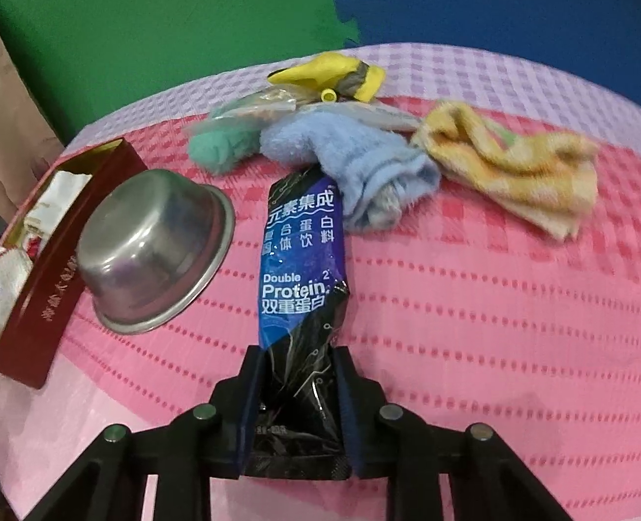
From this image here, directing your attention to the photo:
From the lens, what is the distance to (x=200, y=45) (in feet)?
1.20

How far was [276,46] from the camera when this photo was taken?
35.9 cm

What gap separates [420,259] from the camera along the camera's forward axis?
0.498 ft

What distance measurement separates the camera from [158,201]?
159 mm

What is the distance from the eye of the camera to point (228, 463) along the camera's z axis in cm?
5.9

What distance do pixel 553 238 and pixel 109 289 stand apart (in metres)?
0.27

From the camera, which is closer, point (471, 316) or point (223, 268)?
point (471, 316)

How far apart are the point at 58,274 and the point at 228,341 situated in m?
0.16

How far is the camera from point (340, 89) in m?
0.21

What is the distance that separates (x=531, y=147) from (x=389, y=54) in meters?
0.26

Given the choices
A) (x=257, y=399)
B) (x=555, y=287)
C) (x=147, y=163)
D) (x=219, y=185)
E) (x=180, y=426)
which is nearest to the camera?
(x=180, y=426)

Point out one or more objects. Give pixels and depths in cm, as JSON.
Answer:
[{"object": "pink checked cloth", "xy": [499, 303], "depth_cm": 13.0}, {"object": "blue protein drink packet", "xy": [300, 254], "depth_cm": 14.0}]

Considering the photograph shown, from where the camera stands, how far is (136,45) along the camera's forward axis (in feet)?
1.20

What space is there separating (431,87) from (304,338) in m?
0.28

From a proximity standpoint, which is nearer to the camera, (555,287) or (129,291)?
(555,287)

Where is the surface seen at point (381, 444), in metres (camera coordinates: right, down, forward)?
(0.017, 0.048, 0.068)

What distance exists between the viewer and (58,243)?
168mm

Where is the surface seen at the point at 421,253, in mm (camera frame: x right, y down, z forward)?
(54, -4, 154)
